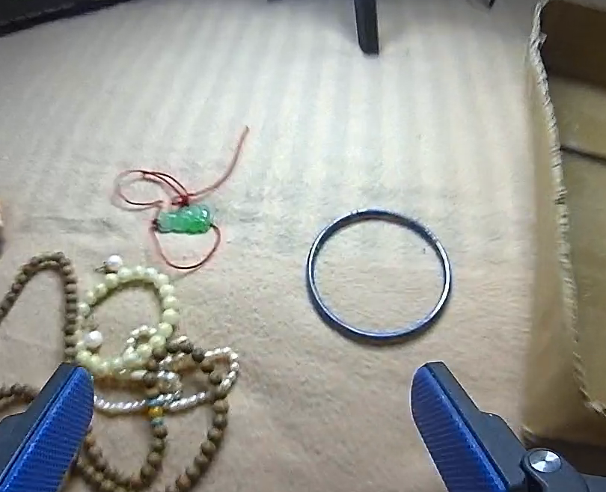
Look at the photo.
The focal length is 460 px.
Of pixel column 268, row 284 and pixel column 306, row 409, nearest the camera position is pixel column 306, row 409.
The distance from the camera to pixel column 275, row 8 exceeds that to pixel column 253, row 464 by 0.183 metres.
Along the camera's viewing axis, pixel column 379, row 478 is 0.173 metres out.
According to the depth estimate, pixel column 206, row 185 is 0.260 metres from the camera.
